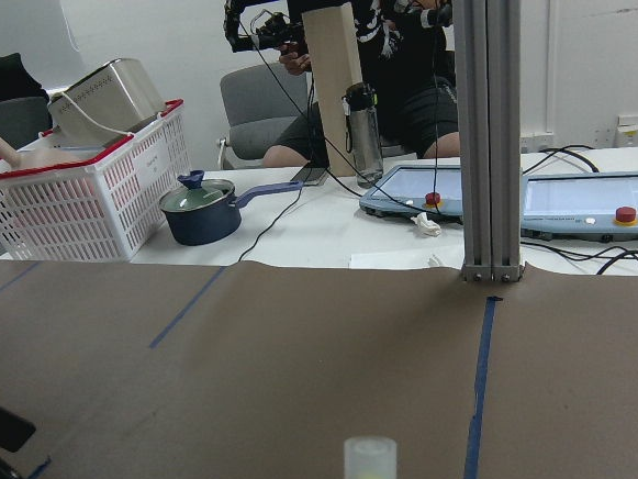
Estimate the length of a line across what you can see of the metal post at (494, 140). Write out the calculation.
True size ≈ 5.8 cm
Endpoints: (461, 141), (519, 140)
Apparent size = √((519 − 461)² + (141 − 140)²) = 58 px
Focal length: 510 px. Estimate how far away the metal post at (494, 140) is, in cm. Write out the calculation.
Distance = focal length × true size / apparent size = 510 × 5.8 / 58 = 51.0 cm
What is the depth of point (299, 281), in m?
0.71
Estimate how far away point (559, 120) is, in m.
2.25
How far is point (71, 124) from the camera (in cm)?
123.2
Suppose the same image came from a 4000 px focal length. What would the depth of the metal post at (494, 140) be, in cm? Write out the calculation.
Distance = focal length × true size / apparent size = 4000 × 5.8 / 58 = 400.0 cm
